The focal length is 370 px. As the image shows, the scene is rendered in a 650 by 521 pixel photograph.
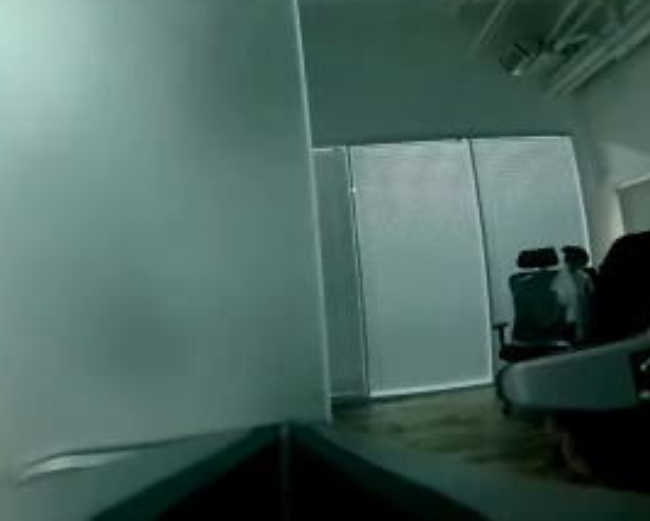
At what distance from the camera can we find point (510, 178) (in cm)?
305.9

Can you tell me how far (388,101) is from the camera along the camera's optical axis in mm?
3124

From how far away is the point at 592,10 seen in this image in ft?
7.597

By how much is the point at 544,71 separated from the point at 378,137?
1.831 meters

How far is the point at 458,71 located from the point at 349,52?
103.8cm

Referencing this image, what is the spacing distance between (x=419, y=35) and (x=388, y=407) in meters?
3.347

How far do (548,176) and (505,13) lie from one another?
5.531ft

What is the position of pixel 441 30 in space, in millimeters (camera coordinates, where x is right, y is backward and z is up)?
(1163, -3130, 2198)

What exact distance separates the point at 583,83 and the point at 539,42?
0.636 m

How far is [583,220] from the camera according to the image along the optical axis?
3.017 metres

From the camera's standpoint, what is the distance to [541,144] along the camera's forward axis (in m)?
3.071

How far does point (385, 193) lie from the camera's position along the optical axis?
10.080 feet

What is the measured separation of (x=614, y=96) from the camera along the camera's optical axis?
8.934 feet

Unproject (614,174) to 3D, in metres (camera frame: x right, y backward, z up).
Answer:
(2.735, -2.965, 0.785)

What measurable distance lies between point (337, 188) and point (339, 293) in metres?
0.886

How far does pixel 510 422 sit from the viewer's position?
217.8cm

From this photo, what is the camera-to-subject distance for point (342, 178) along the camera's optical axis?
121.25 inches

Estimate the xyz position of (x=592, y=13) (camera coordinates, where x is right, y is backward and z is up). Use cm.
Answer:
(226.3, -234.6, 200.2)
